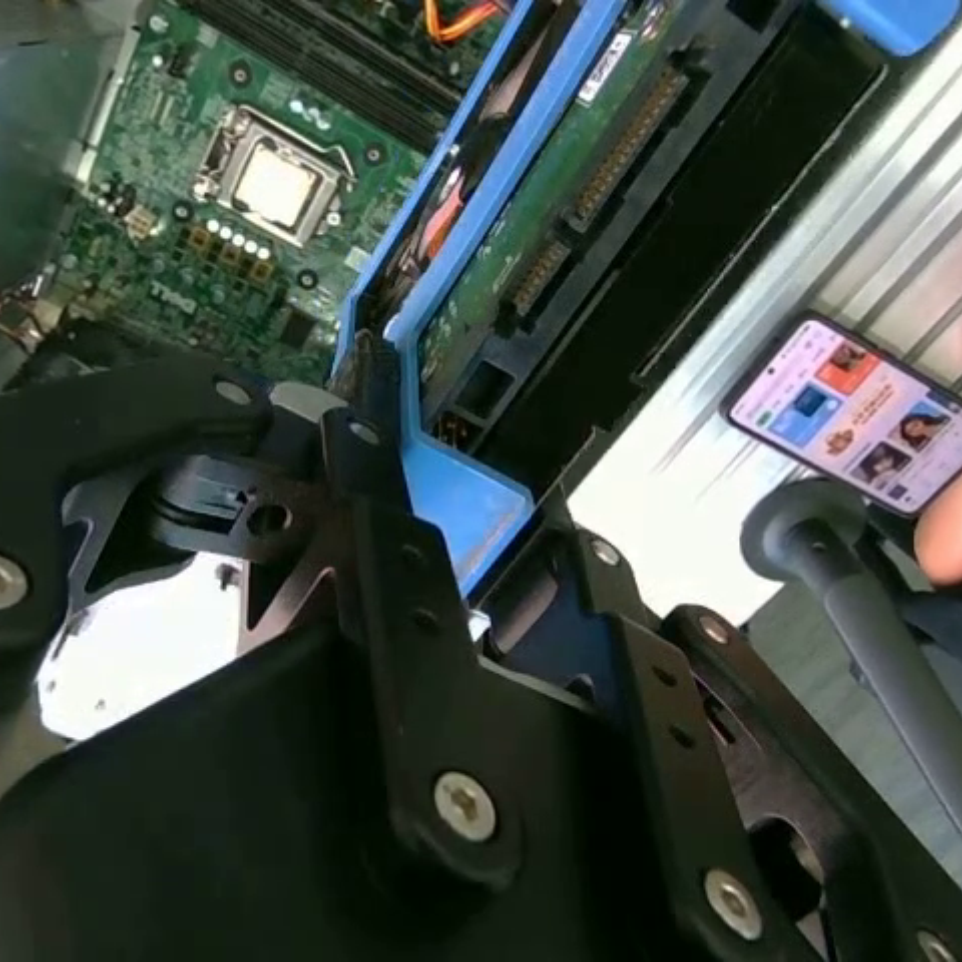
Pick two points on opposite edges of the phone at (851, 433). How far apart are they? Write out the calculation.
Real size ≈ 7.9 cm
Edge pixels: (827, 475), (895, 360)
Size in pixels = √((895 - 827)² + (475 - 360)²) = 134 px
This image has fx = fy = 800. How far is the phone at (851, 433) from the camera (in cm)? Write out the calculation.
Depth = focal length · real size / size in pixels = 800 · 7.9 / 134 = 47.2 cm
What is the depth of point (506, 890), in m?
0.064
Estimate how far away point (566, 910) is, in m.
0.066
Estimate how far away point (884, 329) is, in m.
0.461
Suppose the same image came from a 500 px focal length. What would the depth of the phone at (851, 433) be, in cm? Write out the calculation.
Depth = focal length · real size / size in pixels = 500 · 7.9 / 134 = 29.5 cm
